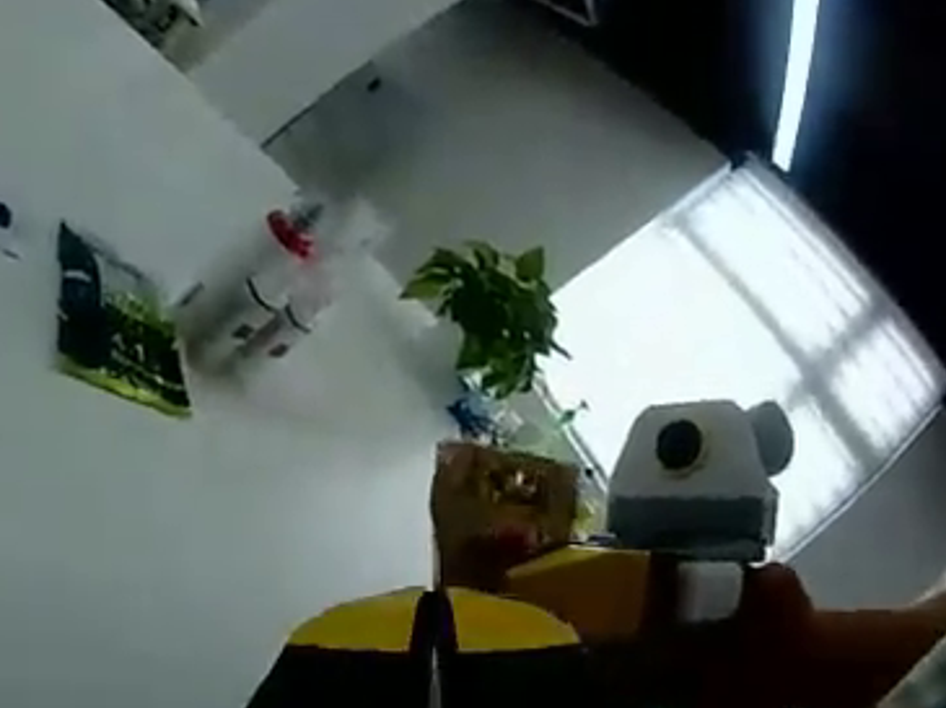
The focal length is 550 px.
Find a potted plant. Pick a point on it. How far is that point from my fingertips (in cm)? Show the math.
Where the fingertips would meet: at (416, 548), depth ≈ 12.4 cm
Potted plant: at (496, 294), depth ≈ 119.9 cm
Forward = object depth - fingertip depth = 119.9 - 12.4 = 107.5 cm
Right of the fingertips ≈ 15.5 cm
Down from the fingertips ≈ -14.5 cm
Straight-line distance = sqrt(forward^2 + right^2 + down^2) = sqrt(107.5^2 + 15.5^2 + (-14.5)^2) = 109.6 cm
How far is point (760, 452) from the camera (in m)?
0.215
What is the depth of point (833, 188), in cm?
233.5
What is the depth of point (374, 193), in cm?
334.4
